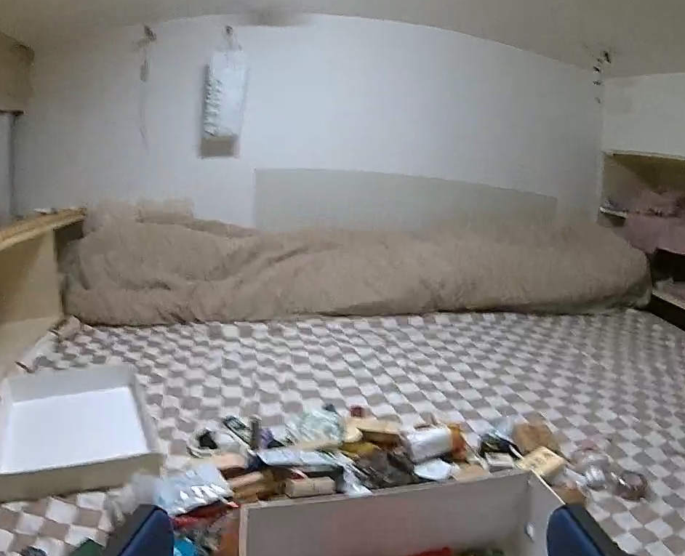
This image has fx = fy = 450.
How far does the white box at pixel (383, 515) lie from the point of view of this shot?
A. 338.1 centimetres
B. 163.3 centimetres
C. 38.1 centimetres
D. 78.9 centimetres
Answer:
C.
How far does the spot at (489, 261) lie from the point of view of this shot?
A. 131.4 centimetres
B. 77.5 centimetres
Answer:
A.
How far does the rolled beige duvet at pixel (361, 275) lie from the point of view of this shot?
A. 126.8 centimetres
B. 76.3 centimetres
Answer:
A.
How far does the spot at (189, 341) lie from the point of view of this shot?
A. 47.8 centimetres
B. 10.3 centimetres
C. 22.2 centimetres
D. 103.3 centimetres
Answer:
D.
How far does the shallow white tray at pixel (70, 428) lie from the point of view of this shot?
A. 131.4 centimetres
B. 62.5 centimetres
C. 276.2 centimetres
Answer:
B.
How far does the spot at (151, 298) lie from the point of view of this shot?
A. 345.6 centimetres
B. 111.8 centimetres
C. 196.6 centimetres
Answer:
B.
